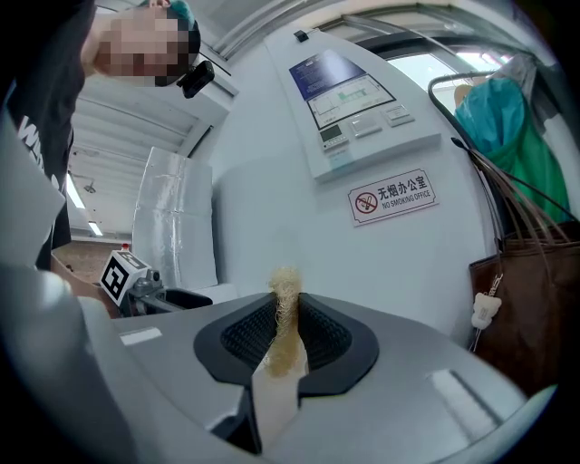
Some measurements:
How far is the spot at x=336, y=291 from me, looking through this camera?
approximately 38.7 cm

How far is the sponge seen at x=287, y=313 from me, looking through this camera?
approximately 9.7 cm

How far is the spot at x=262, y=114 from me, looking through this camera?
approximately 66.5 cm

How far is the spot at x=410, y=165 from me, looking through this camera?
approximately 30.4 cm

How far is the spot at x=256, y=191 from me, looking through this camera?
approximately 60.4 cm

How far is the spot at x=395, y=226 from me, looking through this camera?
approximately 32.4 cm

